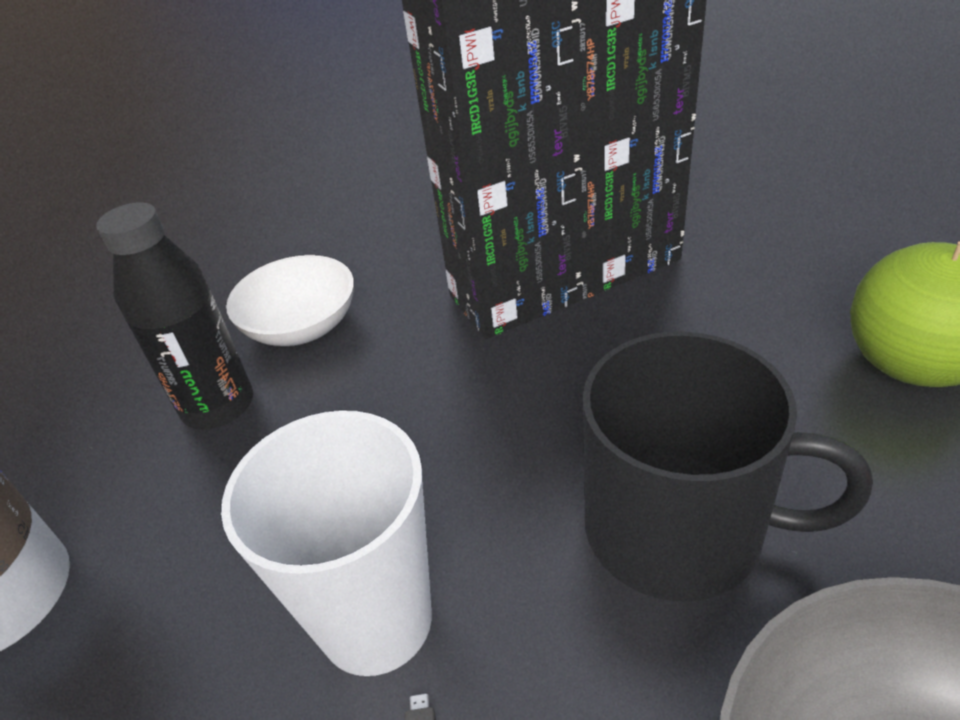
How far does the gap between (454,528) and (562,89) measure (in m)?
0.247

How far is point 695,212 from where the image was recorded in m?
0.585

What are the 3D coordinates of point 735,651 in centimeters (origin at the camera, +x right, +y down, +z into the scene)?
(11.3, 12.9, 32.8)

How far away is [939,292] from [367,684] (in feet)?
1.125

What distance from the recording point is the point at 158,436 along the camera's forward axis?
463 mm

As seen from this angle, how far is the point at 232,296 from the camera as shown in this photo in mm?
517

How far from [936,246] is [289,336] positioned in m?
0.384

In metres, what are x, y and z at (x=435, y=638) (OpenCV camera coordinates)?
(-0.021, 0.130, 0.347)

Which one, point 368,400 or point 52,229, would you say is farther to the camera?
point 52,229

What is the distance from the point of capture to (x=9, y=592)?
35.5 centimetres

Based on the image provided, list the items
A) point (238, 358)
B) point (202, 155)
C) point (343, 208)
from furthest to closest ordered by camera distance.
1. point (202, 155)
2. point (343, 208)
3. point (238, 358)

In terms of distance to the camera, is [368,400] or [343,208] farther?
[343,208]

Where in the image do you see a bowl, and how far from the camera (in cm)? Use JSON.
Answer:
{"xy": [291, 300], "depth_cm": 54.6}

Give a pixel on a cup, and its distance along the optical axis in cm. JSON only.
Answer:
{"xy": [331, 515], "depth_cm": 34.3}

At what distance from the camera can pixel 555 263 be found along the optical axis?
1.596 feet

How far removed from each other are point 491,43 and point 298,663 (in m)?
0.316

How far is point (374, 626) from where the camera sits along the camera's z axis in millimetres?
300

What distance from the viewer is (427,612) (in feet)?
1.109

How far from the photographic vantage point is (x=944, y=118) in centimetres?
65.4
